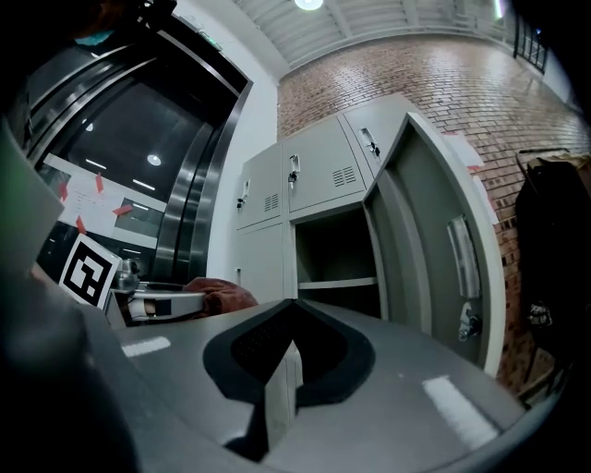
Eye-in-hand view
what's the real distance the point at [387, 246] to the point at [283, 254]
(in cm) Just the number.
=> 30.1
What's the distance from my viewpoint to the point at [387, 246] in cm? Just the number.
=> 27.7
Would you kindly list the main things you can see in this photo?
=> Grey lockers, a brick wall, a glass panel with taped paper, a black-and-white square marker, ceiling lights
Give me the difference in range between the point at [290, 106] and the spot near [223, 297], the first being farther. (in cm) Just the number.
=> 136.7
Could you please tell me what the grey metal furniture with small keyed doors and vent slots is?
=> A set of lockers
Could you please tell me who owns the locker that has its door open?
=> I'm sorry, but I can't tell from the photo who owns that locker.
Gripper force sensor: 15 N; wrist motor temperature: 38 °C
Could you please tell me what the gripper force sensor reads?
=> 15 N
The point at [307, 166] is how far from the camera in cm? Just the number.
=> 50.2
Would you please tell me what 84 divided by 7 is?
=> 12
